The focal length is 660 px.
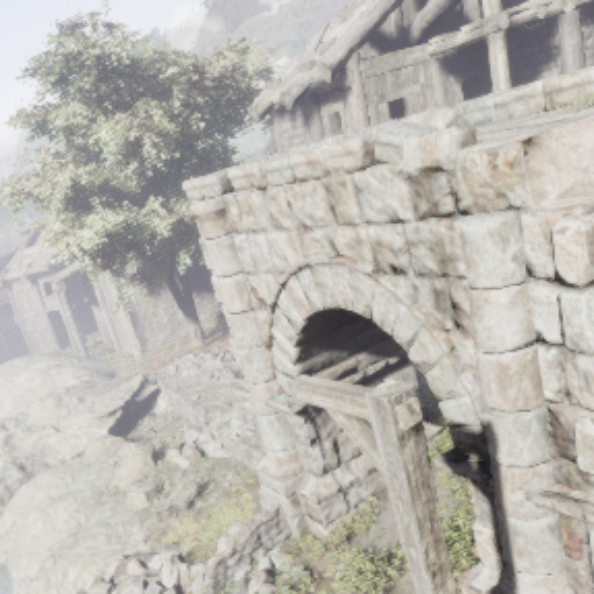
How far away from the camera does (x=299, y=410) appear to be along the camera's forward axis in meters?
10.9

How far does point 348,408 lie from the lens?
5617 mm

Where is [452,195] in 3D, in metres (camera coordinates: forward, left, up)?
(6.85, -1.49, 0.91)

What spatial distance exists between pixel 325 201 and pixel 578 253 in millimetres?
3579

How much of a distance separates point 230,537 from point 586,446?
7985 mm

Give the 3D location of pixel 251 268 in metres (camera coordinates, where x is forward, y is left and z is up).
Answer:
(10.84, 0.75, 0.38)

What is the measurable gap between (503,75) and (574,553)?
13459 mm

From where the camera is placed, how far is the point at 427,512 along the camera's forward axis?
532cm

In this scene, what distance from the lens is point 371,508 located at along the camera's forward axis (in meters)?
11.5

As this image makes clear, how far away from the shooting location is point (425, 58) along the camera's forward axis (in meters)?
19.5

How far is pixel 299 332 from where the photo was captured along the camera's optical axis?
10.1m

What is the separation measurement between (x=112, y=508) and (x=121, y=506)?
0.22 meters

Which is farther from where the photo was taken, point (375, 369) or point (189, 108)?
point (189, 108)

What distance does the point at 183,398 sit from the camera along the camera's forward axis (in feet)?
67.9

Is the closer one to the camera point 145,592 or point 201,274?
point 145,592

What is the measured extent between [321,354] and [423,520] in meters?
5.75

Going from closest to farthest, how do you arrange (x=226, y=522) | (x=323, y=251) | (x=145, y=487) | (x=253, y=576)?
(x=323, y=251), (x=253, y=576), (x=226, y=522), (x=145, y=487)

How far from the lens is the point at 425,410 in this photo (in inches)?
522

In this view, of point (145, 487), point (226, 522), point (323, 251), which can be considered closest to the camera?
point (323, 251)

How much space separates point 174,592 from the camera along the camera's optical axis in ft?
39.3

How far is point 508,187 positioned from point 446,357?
2102 mm

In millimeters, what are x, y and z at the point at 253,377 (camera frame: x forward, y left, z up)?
(11485, 777, -1465)
